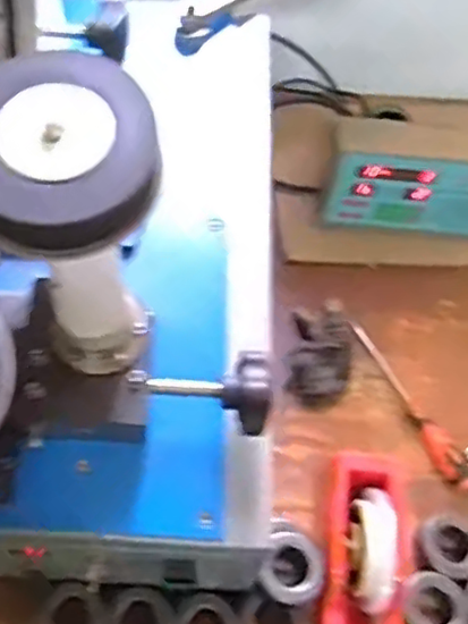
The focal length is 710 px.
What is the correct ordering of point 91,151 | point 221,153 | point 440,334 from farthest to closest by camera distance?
1. point 440,334
2. point 221,153
3. point 91,151

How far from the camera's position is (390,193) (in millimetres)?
879

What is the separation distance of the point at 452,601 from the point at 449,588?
1.2 centimetres

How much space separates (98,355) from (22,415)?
3.30 inches

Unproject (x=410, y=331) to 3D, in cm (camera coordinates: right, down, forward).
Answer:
(21.1, 2.2, 88.1)

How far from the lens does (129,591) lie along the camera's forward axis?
0.677 metres

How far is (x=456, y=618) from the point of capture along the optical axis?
708 mm

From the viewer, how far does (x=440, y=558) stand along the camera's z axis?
28.76 inches

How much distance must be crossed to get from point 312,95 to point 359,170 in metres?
0.180

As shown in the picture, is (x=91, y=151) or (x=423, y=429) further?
(x=423, y=429)

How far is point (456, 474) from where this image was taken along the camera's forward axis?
791 millimetres

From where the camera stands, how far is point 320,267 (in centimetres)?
92.4

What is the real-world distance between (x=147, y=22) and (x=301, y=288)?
381 mm

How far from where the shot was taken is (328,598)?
2.226ft

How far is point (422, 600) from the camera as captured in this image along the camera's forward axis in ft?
2.391

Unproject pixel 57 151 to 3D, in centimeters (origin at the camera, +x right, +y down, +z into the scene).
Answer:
(-11.0, -10.0, 42.7)

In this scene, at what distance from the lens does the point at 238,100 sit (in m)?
0.740

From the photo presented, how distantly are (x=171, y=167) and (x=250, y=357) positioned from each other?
225 mm

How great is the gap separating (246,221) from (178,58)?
0.659 ft

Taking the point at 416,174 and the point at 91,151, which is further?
the point at 416,174

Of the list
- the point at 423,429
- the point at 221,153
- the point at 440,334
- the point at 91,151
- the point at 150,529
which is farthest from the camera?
the point at 440,334

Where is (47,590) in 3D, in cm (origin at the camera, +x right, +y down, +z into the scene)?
(-17.5, 25.8, 67.4)

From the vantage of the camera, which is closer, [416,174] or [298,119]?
[416,174]
